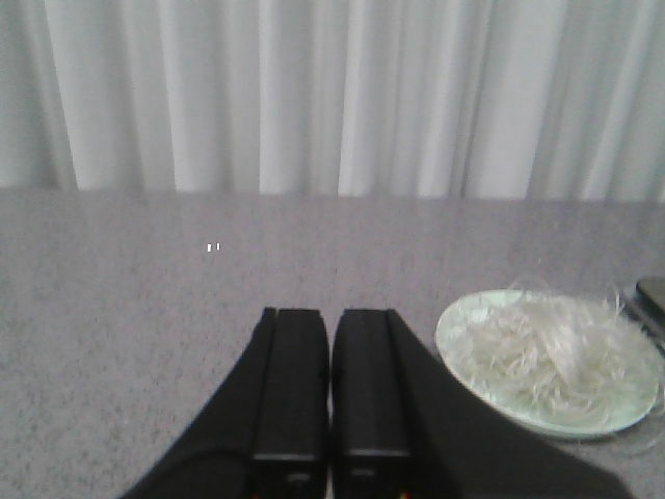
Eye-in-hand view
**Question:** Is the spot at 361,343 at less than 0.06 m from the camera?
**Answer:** Nope.

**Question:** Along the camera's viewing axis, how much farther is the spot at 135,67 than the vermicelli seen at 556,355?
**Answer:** 0.360 m.

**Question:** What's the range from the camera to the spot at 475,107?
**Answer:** 0.793 m.

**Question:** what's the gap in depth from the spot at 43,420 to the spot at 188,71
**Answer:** 0.325 m.

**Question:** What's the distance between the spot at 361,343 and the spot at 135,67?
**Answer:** 0.746 m.

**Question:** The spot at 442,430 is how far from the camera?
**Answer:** 0.070 m.

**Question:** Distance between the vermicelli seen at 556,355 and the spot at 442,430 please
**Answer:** 0.351 m.

